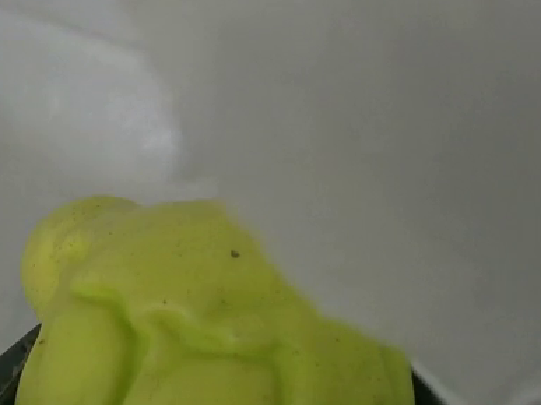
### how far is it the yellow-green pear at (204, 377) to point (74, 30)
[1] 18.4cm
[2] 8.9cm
[1]

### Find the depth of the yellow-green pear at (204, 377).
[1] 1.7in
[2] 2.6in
[2]

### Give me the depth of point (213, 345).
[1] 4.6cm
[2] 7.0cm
[2]

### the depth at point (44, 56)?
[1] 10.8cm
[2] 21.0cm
[2]

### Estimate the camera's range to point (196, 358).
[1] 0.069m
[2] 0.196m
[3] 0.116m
[1]

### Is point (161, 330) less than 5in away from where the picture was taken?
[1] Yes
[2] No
[1]

